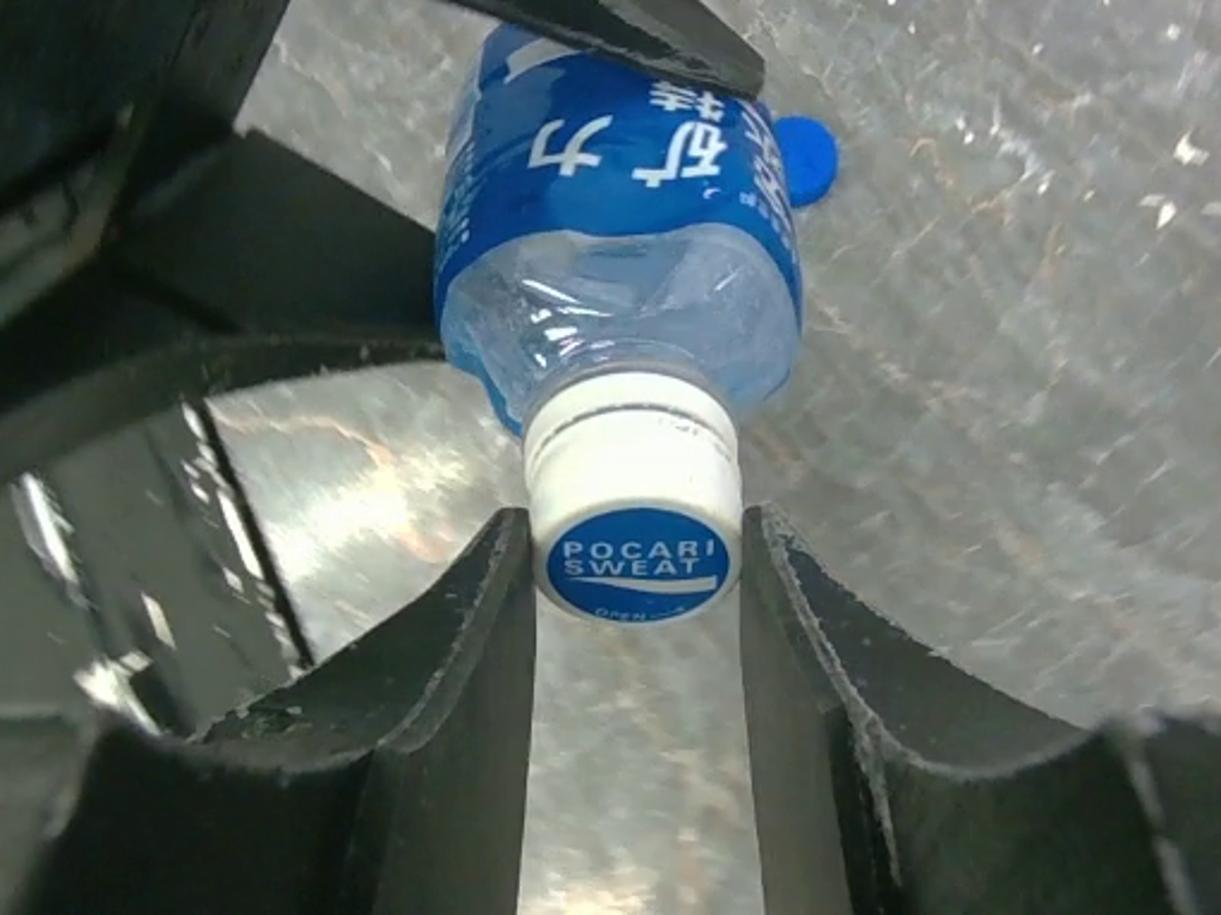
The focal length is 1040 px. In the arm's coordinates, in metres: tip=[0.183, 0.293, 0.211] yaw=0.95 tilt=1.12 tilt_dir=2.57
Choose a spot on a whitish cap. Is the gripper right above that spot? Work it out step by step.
Whitish cap: pixel (635, 461)
Spot straight below the gripper: (640, 526)
Gap right in the picture ≈ 0.001 m
Gap up in the picture ≈ 0.007 m
Picture right, in the arm's axes = (cos(yaw), sin(yaw)) = (cos(0.95), sin(0.95)) = (0.582, 0.813)
Picture up, in the arm's axes = (-sin(yaw), cos(yaw)) = (-0.813, 0.582)
Move = gap right · picture right + gap up · picture up = 0.001 · (0.582, 0.813) + 0.007 · (-0.813, 0.582) = (-0.005, 0.005) m
Target = tip + move = (0.183, 0.293) + (-0.005, 0.005) = (0.178, 0.298) m
Distance to move = √((-0.005)² + 0.005²) = 0.007 m
Lined up (within 0.02 m)? 0.007 < 0.02, so yes
